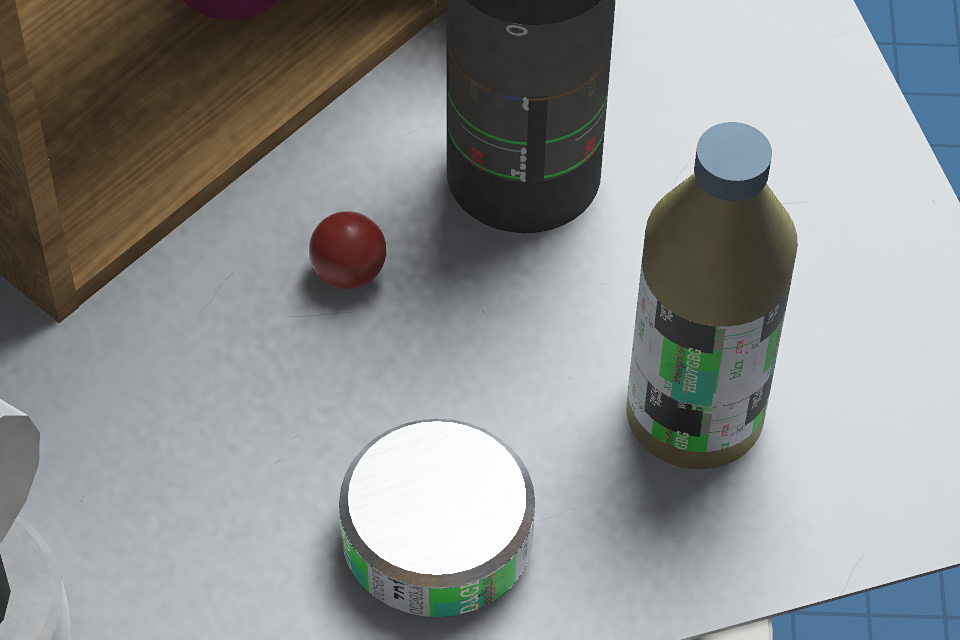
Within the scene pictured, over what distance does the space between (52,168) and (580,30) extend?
0.281 meters

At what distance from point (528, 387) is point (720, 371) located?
0.120m

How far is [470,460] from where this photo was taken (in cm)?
109.0

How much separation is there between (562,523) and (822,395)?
0.140 meters

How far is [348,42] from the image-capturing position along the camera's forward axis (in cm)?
125.8

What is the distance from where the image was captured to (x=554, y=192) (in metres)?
1.184

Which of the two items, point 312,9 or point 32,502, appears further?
point 312,9

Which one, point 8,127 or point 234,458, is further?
point 234,458

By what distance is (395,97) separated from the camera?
49.36 inches

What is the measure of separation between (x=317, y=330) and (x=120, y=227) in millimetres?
108

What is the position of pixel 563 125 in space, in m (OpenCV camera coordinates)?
(0.038, -0.089, 1.144)

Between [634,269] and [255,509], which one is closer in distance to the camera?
[255,509]

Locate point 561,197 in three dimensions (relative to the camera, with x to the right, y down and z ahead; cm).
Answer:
(3.9, -5.8, 118.9)

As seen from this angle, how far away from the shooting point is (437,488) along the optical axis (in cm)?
108.2

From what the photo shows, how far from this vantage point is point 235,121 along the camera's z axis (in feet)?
4.027

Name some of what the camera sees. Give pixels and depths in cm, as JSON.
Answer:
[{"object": "bottle", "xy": [711, 305], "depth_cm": 102.6}]

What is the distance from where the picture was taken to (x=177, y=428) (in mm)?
1140

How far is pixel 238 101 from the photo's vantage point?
4.051ft
